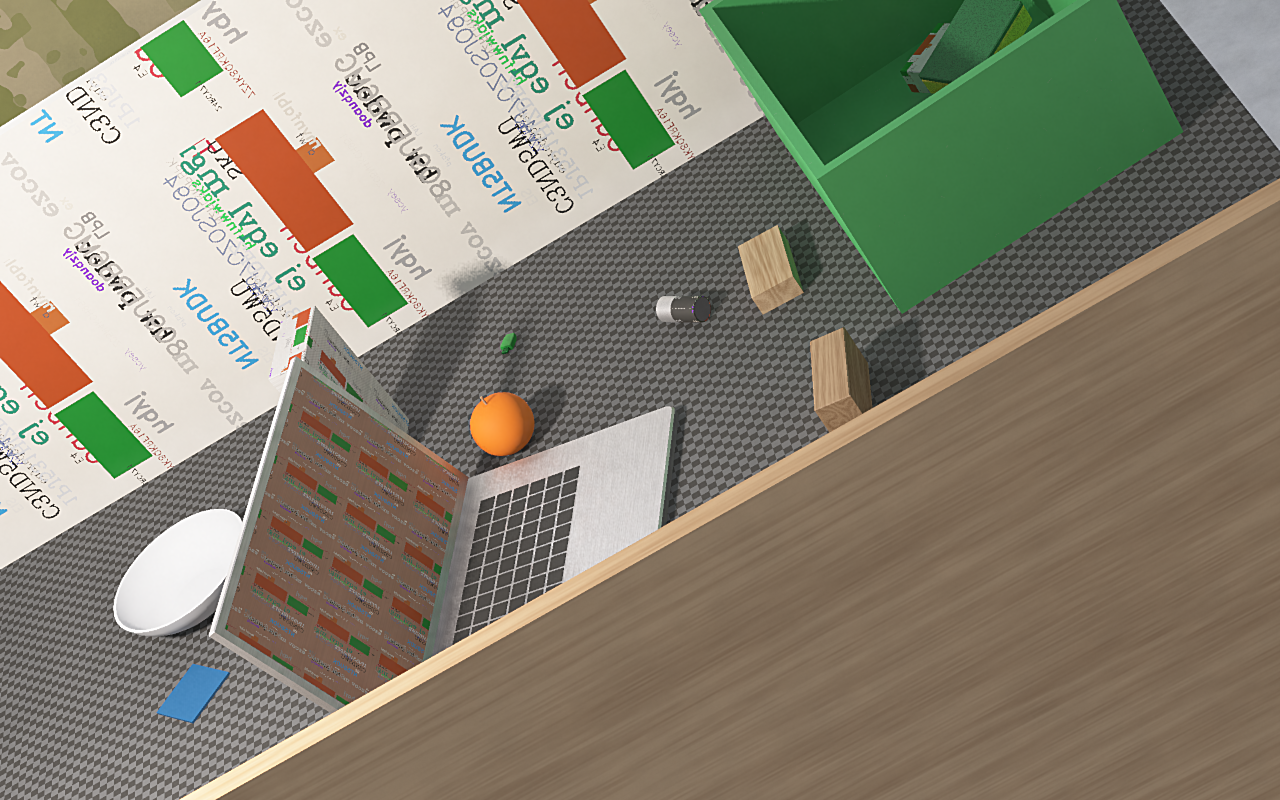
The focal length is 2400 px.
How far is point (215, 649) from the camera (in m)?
2.384
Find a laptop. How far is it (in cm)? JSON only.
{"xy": [415, 537], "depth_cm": 224.0}
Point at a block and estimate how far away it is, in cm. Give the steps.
Position in the image: (770, 269)
Edges: (746, 276), (794, 262)
Span in the image = √((794 - 746)² + (276 - 262)²) = 50 px
Actual span ≈ 5.0 cm
Depth = focal length · actual span / span in the image = 2400 · 5.0 / 50 = 240.0 cm
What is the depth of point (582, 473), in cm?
224.9
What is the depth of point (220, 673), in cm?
234.5
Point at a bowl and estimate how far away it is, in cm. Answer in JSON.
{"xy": [178, 575], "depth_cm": 250.2}
